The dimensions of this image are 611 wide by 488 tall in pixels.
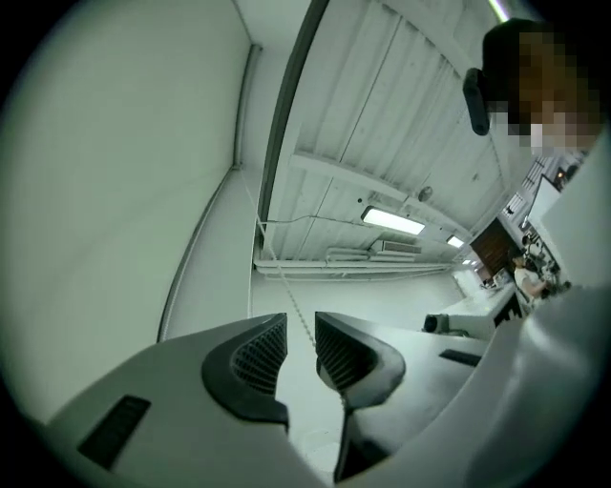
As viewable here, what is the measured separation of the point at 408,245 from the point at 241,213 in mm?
3011

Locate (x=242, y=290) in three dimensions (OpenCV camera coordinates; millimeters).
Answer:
(-175, 132, 387)

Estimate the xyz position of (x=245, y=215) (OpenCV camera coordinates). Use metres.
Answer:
(-0.248, -0.123, 0.586)

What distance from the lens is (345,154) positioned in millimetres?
1233

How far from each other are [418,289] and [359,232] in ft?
8.470

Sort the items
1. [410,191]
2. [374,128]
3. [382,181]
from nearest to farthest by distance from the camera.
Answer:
[374,128], [382,181], [410,191]

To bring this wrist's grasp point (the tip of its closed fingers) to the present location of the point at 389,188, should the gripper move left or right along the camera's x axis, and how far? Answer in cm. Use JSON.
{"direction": "right", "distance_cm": 90.0}

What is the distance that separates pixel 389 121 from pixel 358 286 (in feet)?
8.264

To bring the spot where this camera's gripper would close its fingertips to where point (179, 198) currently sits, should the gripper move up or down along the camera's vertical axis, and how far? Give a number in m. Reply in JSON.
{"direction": "up", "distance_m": 0.174}

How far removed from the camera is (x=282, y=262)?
182.7 centimetres

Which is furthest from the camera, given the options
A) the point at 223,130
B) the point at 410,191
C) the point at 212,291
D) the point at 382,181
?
the point at 410,191

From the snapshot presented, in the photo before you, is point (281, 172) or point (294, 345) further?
point (294, 345)

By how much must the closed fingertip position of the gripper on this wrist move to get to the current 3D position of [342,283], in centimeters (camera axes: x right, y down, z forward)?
(68.1, 65.5, 239.3)

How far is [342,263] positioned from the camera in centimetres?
213.2

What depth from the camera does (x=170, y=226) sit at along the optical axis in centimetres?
27.6

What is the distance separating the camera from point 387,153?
1247 millimetres

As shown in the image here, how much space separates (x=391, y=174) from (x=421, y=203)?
0.625 metres

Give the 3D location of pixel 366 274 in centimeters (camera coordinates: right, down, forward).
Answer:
(123.4, 61.0, 270.4)

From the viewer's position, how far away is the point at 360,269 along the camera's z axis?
233.5 centimetres

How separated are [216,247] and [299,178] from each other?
1.171m

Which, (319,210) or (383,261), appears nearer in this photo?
(319,210)

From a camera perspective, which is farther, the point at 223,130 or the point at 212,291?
the point at 223,130

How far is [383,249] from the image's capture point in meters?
2.189

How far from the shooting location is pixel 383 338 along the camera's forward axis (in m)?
0.060

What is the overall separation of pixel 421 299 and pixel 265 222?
3871 millimetres

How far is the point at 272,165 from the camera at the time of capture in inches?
47.39

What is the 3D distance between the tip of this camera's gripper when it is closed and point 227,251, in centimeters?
43.3
